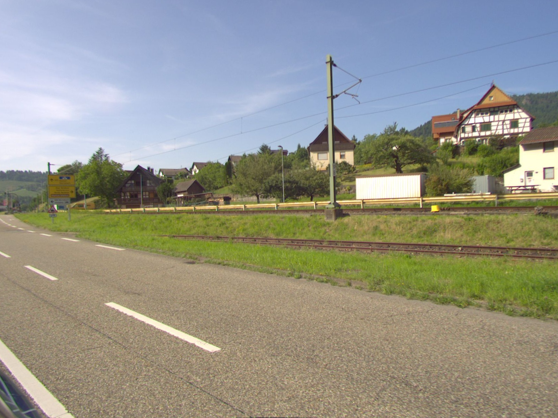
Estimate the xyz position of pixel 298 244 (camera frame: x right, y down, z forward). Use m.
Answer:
(0.83, 1.45, 14.52)

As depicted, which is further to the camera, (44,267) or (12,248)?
(12,248)

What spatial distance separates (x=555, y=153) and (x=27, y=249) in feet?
146

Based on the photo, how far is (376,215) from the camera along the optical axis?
16.1m

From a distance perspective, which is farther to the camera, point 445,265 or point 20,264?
point 20,264

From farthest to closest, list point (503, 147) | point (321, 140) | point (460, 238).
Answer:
point (321, 140)
point (503, 147)
point (460, 238)

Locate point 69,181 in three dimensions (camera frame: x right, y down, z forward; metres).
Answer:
(-20.91, -2.68, 34.66)

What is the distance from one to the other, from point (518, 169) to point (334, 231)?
32.8 m

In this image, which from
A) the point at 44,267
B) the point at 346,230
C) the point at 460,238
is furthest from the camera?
the point at 346,230

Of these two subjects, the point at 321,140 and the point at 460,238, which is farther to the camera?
the point at 321,140

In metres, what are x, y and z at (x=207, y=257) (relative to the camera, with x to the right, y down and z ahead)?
(-2.18, 1.44, 10.62)

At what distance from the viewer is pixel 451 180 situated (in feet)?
92.8

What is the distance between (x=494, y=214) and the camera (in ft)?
43.1

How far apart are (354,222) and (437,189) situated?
15.7m

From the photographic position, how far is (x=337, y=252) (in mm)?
11284

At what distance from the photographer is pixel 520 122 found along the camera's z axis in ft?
193

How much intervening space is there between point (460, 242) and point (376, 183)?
803 inches

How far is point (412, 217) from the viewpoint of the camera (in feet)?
47.4

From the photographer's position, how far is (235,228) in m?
19.1

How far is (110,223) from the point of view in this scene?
2823cm

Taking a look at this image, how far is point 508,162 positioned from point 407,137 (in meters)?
12.0

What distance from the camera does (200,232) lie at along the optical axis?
20143 mm

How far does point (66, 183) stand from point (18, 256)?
2507cm
